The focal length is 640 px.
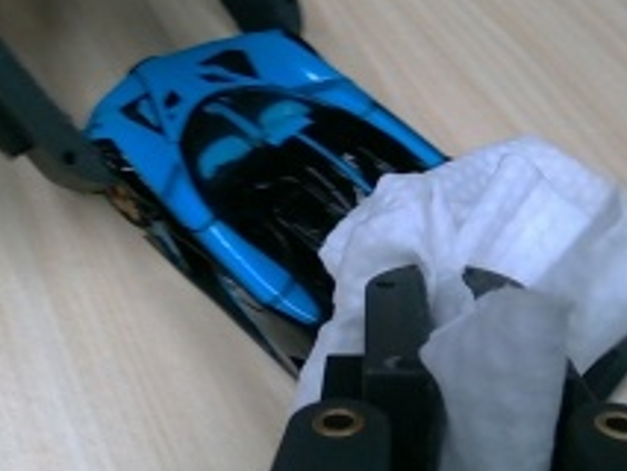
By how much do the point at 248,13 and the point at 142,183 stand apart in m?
0.076

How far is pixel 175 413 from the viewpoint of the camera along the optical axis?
14.6cm

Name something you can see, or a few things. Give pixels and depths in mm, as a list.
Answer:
- white wet wipe (519, 254): 92 mm

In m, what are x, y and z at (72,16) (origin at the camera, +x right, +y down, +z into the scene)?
(-0.079, -0.072, 0.224)

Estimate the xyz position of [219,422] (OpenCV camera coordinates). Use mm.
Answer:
(-21, 42, 145)

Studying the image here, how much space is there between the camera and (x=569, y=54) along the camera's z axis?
0.219 m

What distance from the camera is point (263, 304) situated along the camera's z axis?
0.139m

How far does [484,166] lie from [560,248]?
2.3 centimetres

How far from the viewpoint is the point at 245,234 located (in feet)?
0.488

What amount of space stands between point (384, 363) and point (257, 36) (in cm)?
13.7

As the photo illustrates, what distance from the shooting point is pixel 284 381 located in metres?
0.150

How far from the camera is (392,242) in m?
0.096

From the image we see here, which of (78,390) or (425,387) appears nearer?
(425,387)

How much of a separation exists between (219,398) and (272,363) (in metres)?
0.015

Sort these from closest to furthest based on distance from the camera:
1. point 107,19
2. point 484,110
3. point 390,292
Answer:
point 390,292 → point 484,110 → point 107,19

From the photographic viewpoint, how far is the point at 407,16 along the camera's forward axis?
22.9 centimetres

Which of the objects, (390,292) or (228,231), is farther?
(228,231)

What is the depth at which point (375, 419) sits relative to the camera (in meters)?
0.069
